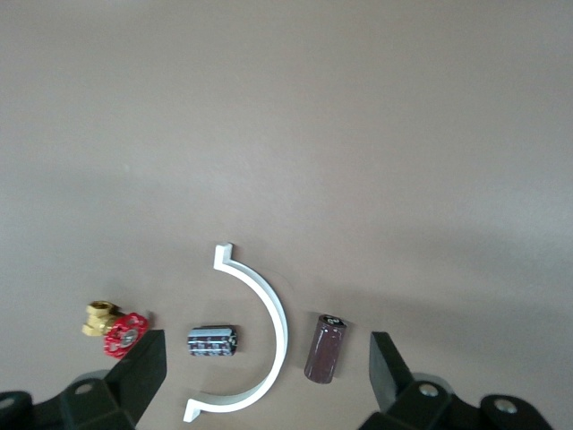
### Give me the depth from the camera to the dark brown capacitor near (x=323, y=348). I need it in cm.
around 34.4 centimetres

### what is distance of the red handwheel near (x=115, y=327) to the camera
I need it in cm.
around 36.5 centimetres

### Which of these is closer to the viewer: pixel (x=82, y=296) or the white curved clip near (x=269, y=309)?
the white curved clip near (x=269, y=309)

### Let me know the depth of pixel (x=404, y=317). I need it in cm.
around 34.9 centimetres

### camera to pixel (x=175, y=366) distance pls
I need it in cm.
around 39.9 centimetres

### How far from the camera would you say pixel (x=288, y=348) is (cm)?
around 37.2 centimetres

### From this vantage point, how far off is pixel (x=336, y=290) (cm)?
around 36.1 centimetres

